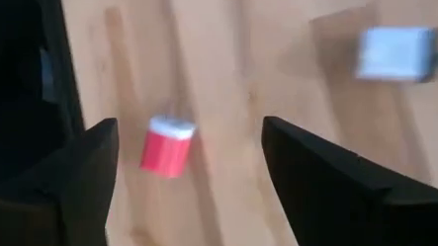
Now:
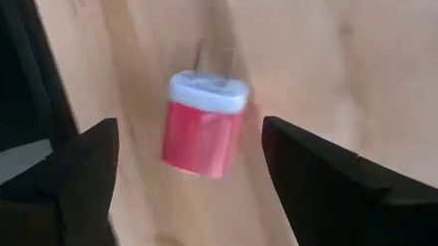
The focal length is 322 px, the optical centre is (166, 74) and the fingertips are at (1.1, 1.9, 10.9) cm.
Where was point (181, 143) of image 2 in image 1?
[153, 156]
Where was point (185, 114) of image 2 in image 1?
[157, 139]
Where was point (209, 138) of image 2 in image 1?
[170, 153]
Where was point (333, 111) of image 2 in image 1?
[244, 147]
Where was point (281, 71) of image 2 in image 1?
[215, 120]
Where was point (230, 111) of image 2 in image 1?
[184, 138]
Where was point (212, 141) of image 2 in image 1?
[172, 155]
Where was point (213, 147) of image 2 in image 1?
[173, 159]
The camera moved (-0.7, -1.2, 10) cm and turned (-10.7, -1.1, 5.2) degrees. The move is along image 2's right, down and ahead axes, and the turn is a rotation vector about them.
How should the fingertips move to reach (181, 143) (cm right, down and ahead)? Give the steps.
In image 1: (153, 156)
Lens distortion: small
With the camera's turn undone = (153, 156) rotated by (10.7, 1.1, -5.2) degrees = (164, 95)
Disparity in y = 95 − 143 = -48 px
Pixels from centre = 95 − 74 = 21 px
Depth = (focal length × move down − pixels from centre × move ahead) ÷ disparity = (322 × (-1.2) − 21 × 10) ÷ (-48) = (-386.4 − 210) ÷ (-48) = -596.4 ÷ (-48) = 12.4 cm
Right of the camera = (x − centre x) × depth ÷ focal length = (181 − 166) × 12.4 ÷ 322 = 0.6 cm
Down from the camera = (y − centre y) × depth ÷ focal length = (143 − 74) × 12.4 ÷ 322 = 2.7 cm
From the fingertips = (right, down, depth) − fingertips = (0.6, 2.7, 12.4) − (1.1, 1.9, 10.9) = (-0.5, 0.8, 1.5) cm
Is that point where the fingertips would close? maybe
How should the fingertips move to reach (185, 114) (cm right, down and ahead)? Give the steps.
In image 1: (157, 139)
Lens distortion: small
With the camera's turn undone = (157, 139) rotated by (10.7, 1.1, -5.2) degrees = (166, 78)
Disparity in y = 78 − 114 = -36 px
Pixels from centre = 78 − 74 = 4 px
Depth = (focal length × move down − pixels from centre × move ahead) ÷ disparity = (322 × (-1.2) − 4 × 10) ÷ (-36) = (-386.4 − 40) ÷ (-36) = -426.4 ÷ (-36) = 11.8 cm
Right of the camera = (x − centre x) × depth ÷ focal length = (185 − 166) × 11.8 ÷ 322 = 0.7 cm
Down from the camera = (y − centre y) × depth ÷ focal length = (114 − 74) × 11.8 ÷ 322 = 1.5 cm
From the fingertips = (right, down, depth) − fingertips = (0.7, 1.5, 11.8) − (1.1, 1.9, 10.9) = (-0.4, -0.4, 0.9) cm
Is that point where the fingertips would close? maybe
